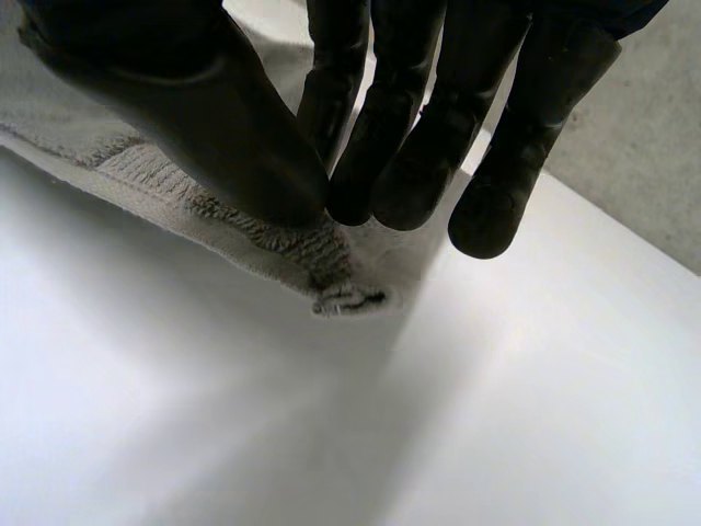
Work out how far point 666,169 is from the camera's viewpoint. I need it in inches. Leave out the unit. 20.5
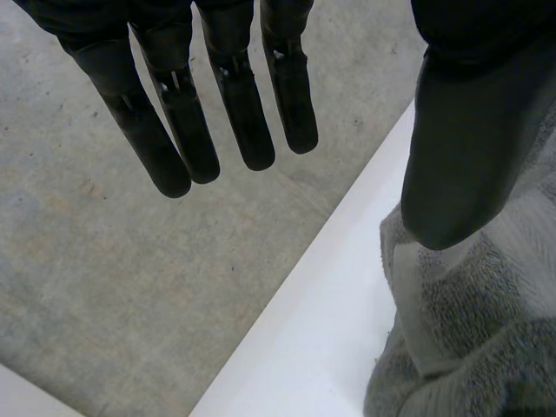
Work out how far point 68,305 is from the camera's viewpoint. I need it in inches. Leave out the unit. 23.9
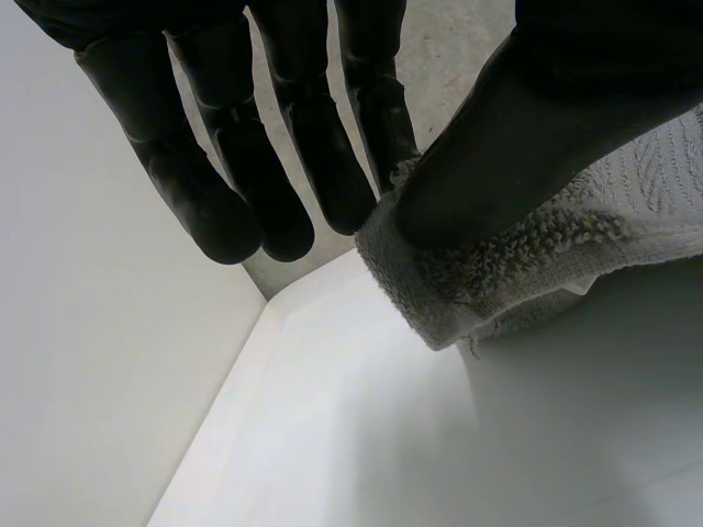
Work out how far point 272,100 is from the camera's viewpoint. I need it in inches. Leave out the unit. 24.3
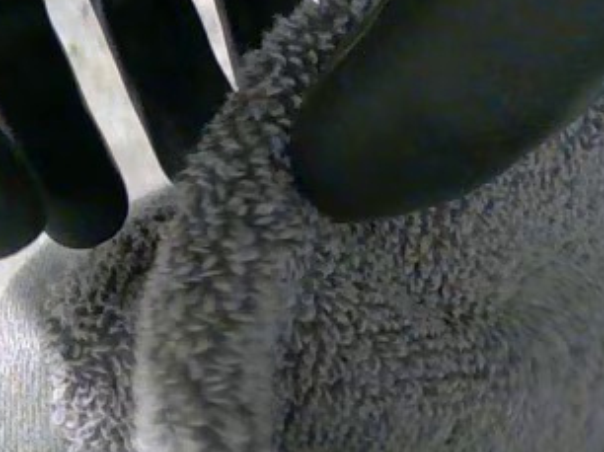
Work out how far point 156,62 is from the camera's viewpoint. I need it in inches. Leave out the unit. 5.5
